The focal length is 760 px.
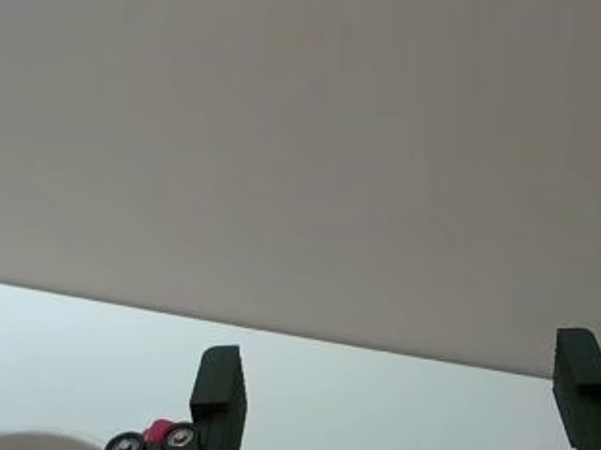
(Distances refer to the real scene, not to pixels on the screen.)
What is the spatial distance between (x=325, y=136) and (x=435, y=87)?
0.07 meters

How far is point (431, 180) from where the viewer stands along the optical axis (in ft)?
1.44

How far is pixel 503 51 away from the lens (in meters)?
0.39

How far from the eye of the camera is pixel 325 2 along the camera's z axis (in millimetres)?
416

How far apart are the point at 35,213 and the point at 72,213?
0.03 meters

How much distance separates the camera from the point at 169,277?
0.52m

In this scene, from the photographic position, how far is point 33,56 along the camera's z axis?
0.49 metres

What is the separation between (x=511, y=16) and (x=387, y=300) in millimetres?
191

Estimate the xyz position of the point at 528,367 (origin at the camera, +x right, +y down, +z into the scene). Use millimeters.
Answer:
(139, 87, 461)

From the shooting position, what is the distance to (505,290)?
0.45 metres

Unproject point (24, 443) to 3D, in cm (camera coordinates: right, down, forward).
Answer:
(-8.4, 6.6, 25.4)

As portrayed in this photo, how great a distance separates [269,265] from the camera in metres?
0.49

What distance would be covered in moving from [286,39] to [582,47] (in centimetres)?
16.6

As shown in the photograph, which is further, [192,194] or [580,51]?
[192,194]

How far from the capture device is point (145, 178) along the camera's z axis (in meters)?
0.50

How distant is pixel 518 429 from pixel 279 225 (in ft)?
0.61

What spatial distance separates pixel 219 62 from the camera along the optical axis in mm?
454

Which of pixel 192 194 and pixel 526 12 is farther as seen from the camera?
pixel 192 194

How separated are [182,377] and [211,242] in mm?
85

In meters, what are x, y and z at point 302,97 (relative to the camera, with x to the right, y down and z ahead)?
(0.002, -0.075, 0.446)
